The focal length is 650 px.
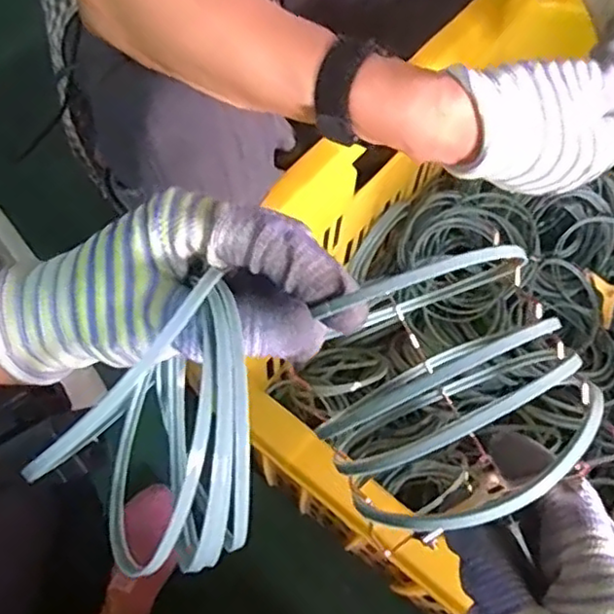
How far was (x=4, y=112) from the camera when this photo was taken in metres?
1.145

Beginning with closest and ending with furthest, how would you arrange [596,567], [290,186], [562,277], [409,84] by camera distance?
[596,567] → [409,84] → [290,186] → [562,277]

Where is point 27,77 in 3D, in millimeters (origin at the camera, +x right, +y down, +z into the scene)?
(-494, -406, 1138)

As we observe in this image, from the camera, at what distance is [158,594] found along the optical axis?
690 mm

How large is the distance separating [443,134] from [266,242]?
0.181m

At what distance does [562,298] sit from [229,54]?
0.502 meters

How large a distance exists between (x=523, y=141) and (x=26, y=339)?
0.912 ft

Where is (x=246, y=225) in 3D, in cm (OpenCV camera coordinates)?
(-2.2, -2.9, 22.9)

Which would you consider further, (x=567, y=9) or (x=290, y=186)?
(x=567, y=9)

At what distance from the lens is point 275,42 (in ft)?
1.243

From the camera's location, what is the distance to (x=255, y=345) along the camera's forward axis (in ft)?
0.739

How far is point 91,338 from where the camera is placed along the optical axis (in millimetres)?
240

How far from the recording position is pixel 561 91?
1.187ft

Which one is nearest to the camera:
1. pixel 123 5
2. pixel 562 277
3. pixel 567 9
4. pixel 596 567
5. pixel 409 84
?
pixel 596 567

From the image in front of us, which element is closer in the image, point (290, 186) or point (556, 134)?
point (556, 134)

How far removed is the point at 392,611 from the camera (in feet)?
2.369

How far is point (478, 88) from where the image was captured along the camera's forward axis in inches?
13.87

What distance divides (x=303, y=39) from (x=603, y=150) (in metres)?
0.184

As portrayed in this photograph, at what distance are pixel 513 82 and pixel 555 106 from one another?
2.8cm

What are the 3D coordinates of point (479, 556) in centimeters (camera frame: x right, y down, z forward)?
(6.9, 10.0, 25.8)

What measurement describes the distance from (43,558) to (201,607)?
36.3 centimetres

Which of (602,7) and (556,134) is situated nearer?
(556,134)

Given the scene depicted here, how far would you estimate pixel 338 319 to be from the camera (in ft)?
0.755
